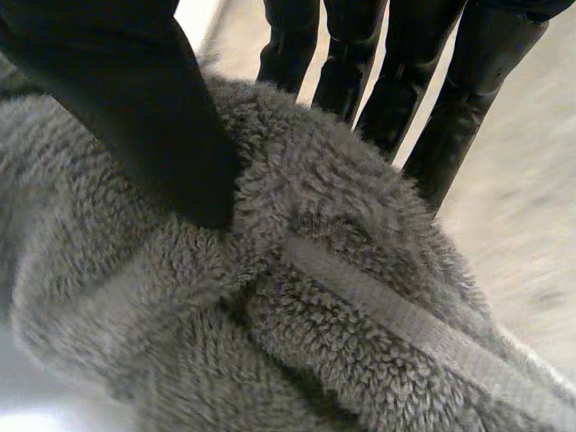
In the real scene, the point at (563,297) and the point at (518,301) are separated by 5cm, point to point.
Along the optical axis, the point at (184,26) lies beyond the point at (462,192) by 25cm.
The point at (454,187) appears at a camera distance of 55cm.
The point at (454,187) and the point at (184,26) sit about 61cm from each other.
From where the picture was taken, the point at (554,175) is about 47cm away.
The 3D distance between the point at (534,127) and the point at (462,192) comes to 12cm.
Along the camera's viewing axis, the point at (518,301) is 50cm out.
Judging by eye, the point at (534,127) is 49cm from the camera.
